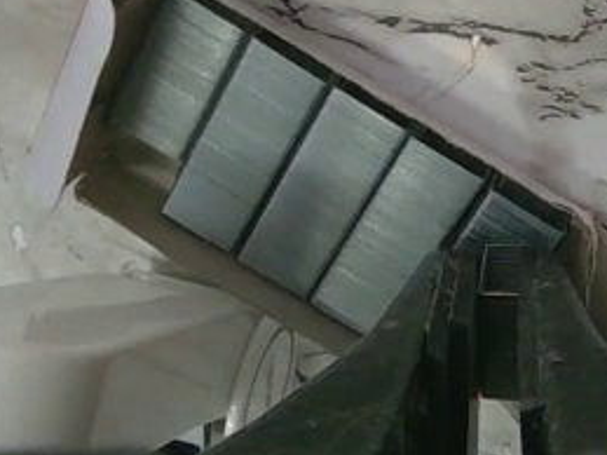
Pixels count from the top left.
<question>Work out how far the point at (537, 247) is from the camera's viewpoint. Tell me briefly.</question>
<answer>That's 14.4 centimeters.</answer>
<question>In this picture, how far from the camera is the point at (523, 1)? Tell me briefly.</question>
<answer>Looks like 13.6 centimeters.</answer>
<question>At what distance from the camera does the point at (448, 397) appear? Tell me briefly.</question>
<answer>Depth: 10.5 centimeters.</answer>
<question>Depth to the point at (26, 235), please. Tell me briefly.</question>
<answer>I'd say 18.4 centimeters.</answer>
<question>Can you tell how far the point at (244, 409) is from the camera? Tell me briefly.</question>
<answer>The point at (244, 409) sits about 15.4 centimeters away.</answer>
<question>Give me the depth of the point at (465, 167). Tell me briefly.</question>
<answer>14.3 centimeters.</answer>
